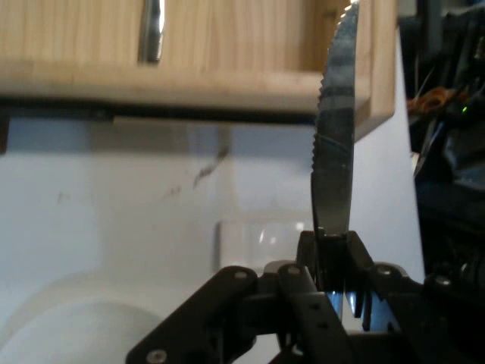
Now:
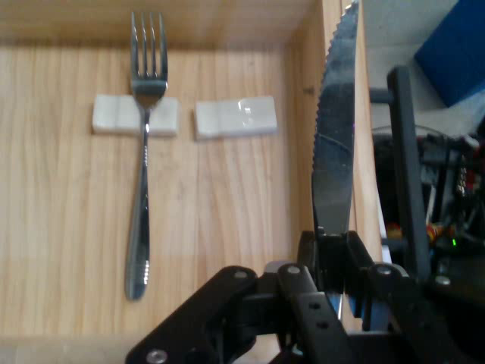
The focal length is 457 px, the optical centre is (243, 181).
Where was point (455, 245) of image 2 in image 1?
[464, 111]
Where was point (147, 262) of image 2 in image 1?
[160, 41]
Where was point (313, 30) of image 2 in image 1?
out of view
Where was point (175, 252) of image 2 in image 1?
[188, 35]
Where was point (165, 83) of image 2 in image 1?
out of view
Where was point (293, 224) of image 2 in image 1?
[308, 17]
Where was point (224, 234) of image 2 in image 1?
[238, 22]
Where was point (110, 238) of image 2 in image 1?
[124, 16]
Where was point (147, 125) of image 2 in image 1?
out of view
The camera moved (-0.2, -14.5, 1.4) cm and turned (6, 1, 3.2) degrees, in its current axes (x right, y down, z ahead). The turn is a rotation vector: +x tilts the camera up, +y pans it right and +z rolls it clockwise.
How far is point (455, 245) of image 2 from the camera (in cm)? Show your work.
Same point in image 1: (464, 111)
Lens distortion: small
Without the rotation = (464, 111) rotated by (-6, -1, -3.2) degrees = (449, 148)
Shift in y = 148 − 245 = -97 px
Pixels from centre = 148 − 181 = -33 px
Depth = (focal length × move down − pixels from centre × move ahead) / shift = (457 × (-14.5) − (-33) × 1.4) / (-97) = (-6626.5 − (-46.2)) / (-97) = -6580.3 / (-97) = 67.8 cm
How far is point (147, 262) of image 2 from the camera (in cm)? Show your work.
Same point in image 1: (160, 41)
Lens distortion: small
Without the rotation = (160, 41) rotated by (-6, -1, -3.2) degrees = (148, 96)
Shift in y = 96 − 262 = -166 px
Pixels from centre = 96 − 181 = -85 px
Depth = (focal length × move down − pixels from centre × move ahead) / shift = (457 × (-14.5) − (-85) × 1.4) / (-166) = (-6626.5 − (-119)) / (-166) = -6507.5 / (-166) = 39.2 cm
